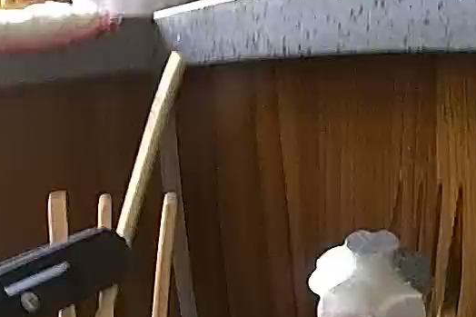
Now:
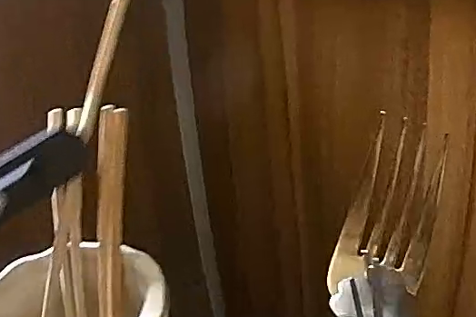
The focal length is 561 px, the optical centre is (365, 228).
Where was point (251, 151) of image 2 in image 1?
[250, 276]
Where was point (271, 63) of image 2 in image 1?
[271, 184]
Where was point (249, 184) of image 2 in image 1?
[248, 311]
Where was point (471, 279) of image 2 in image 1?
out of view
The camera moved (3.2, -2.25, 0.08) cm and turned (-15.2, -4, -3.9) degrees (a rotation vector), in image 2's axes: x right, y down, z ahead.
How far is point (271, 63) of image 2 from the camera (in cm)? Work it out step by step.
Match in image 1: (271, 184)
Lens distortion: too large to triangulate
Depth by eye ~ 37.6 cm
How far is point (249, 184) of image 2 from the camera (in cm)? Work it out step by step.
Match in image 1: (248, 311)
Lens distortion: small
With the camera's turn undone = (248, 311) rotated by (15.2, 4, 3.9) degrees = (289, 154)
Disparity in x = 289 - 249 = 40 px
Pixels from centre = 289 - 365 = -76 px
Depth = (focal length * move right - pixels from centre * move ahead) / disparity = (561 * 3.2 - (-76) * 0.08) / 40 = (1795.2 - (-6.08)) / 40 = 1801.28 / 40 = 45.0 cm
